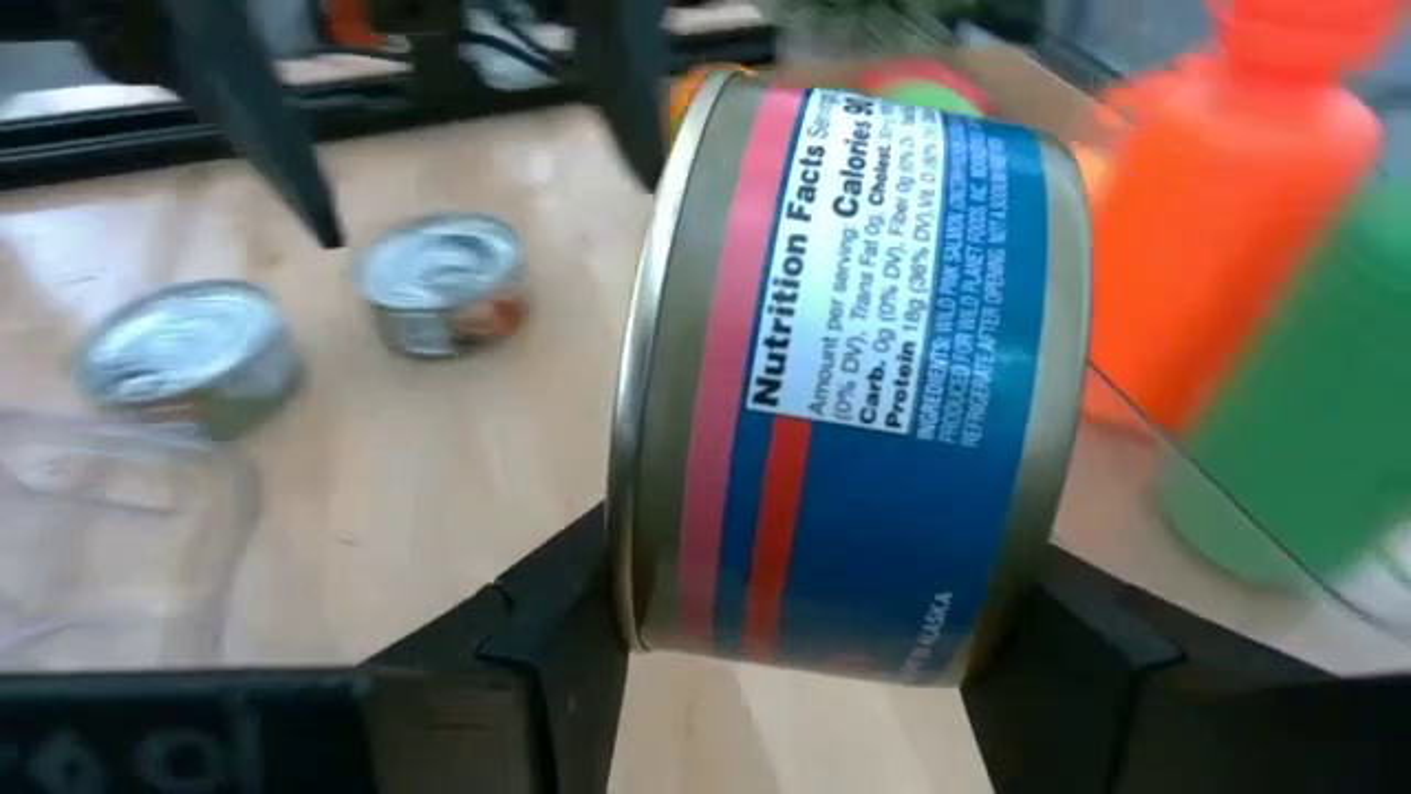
Would the small food can at pixel (x=444, y=265) mostly fit inside a crop of the image's right half?

No.

From the camera's view, to catch the round can at pixel (x=849, y=376) before it topples sideways into the small food can at pixel (x=444, y=265), put the support on its left or right side?

Left.

If a depth map placed the round can at pixel (x=849, y=376) at the distance where the small food can at pixel (x=444, y=265) really is, would the mapped distance for the round can at pixel (x=849, y=376) be too low or too high?

Too high.

Which of the round can at pixel (x=849, y=376) or the small food can at pixel (x=444, y=265) could a straight wire from the camera reach using the shorter length?

The round can.

